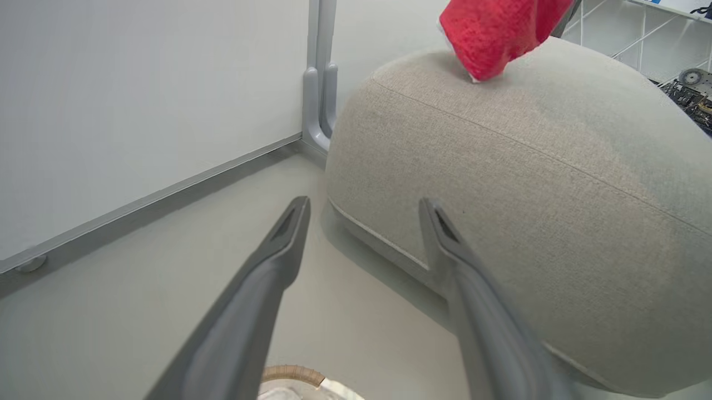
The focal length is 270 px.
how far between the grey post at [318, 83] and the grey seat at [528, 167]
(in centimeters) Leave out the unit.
52.9

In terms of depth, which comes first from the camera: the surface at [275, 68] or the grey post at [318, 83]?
surface at [275, 68]

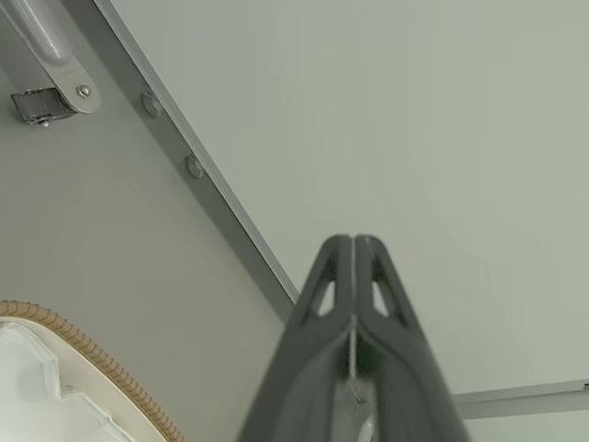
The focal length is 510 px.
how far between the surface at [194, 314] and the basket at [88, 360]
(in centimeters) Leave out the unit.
32.7

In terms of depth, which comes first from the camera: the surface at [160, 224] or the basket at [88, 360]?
basket at [88, 360]

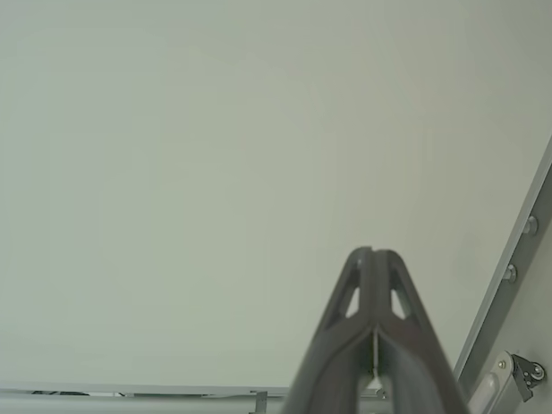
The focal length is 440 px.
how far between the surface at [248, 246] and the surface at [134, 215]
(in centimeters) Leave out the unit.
17.7

